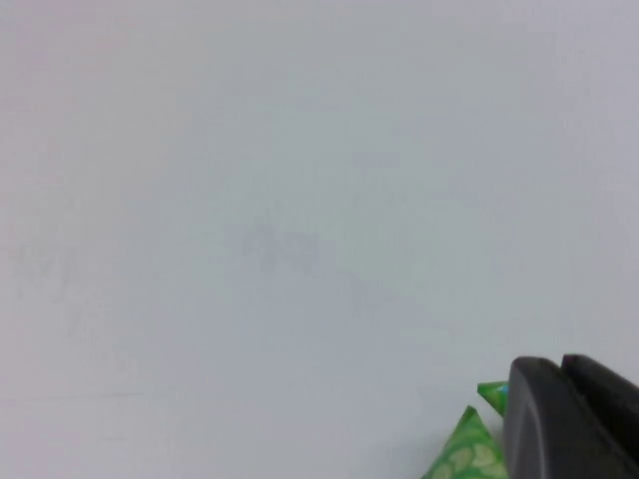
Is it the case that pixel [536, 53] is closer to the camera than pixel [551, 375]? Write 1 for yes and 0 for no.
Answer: 0
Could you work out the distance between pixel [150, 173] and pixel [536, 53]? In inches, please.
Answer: 9.0 inches
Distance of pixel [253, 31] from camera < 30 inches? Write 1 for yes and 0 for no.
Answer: 1
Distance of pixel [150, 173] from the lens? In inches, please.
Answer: 13.4 inches
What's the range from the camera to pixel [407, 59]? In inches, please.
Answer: 13.8 inches
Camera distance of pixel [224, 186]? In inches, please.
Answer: 13.0 inches
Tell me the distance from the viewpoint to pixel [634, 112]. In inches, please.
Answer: 12.7 inches
